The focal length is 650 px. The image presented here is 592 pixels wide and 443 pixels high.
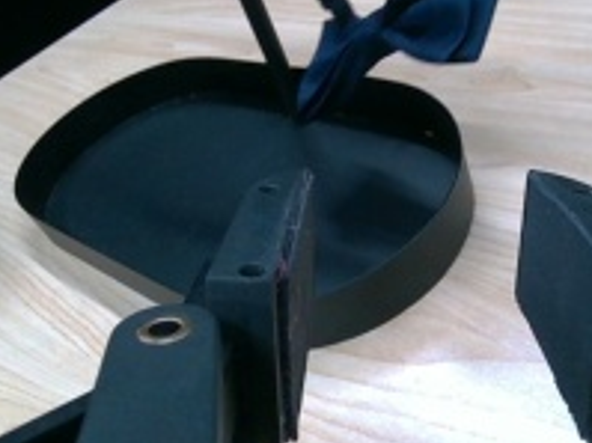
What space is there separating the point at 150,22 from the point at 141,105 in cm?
18.1

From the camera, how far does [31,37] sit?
1.181 m

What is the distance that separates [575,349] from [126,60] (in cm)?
54.2

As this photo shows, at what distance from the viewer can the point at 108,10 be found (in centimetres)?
68.2

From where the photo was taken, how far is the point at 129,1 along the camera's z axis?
0.683m

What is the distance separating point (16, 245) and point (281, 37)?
0.238 m

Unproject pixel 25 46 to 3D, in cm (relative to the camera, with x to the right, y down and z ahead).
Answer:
(-47.0, -30.9, 117.8)

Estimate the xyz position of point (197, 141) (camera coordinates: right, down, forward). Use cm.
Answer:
(-6.1, -5.1, 41.8)

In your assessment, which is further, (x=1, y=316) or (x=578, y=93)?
(x=1, y=316)

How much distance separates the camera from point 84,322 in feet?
1.090

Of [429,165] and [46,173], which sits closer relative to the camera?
[429,165]

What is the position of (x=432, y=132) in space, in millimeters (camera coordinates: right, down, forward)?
(71, -46, 329)

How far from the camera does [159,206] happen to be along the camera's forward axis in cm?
37.9

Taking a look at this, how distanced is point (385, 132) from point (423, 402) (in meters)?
0.166

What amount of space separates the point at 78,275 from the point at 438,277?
0.201 meters

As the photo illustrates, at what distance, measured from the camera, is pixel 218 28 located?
552mm

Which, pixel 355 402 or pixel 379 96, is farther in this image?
pixel 379 96

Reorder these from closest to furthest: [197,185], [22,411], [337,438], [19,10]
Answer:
[337,438]
[22,411]
[197,185]
[19,10]

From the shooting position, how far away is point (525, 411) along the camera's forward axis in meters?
0.213

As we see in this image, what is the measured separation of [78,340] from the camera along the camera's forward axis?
32.4 cm

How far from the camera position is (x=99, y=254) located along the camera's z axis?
1.057ft

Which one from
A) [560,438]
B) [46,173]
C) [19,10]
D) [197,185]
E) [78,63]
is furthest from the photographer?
[19,10]

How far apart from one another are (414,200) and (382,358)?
86 millimetres
